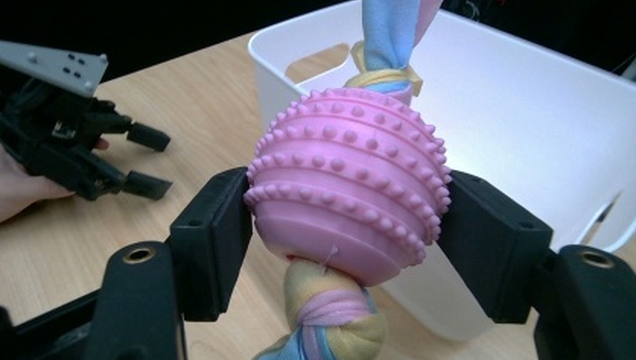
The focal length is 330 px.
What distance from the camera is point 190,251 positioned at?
0.230 ft

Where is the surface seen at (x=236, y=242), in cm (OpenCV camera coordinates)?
(-2.1, 1.6, 8.5)

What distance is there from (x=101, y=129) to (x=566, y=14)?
60.98 inches

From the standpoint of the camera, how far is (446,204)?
88 millimetres

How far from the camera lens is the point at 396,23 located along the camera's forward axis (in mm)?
92

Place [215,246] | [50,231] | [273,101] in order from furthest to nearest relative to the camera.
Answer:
[50,231] > [273,101] > [215,246]

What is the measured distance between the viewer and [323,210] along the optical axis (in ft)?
0.249

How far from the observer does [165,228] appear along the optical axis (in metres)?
0.309

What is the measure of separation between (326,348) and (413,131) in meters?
0.054

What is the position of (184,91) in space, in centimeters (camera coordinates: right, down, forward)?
(-18.5, -12.3, 45.9)

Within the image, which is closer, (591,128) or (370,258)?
(370,258)

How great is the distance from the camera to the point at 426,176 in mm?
80

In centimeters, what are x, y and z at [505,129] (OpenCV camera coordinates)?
(17.0, -4.6, 29.9)

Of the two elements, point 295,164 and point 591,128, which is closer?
point 295,164

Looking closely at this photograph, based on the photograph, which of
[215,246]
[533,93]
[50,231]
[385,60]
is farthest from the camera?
[50,231]

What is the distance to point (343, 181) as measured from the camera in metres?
0.076

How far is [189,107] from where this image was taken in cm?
43.6

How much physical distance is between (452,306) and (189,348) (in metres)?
0.186

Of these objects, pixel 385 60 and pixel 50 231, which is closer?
pixel 385 60

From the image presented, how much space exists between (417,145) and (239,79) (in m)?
0.447

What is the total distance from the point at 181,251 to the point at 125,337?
24 mm

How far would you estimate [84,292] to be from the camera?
10.47 inches
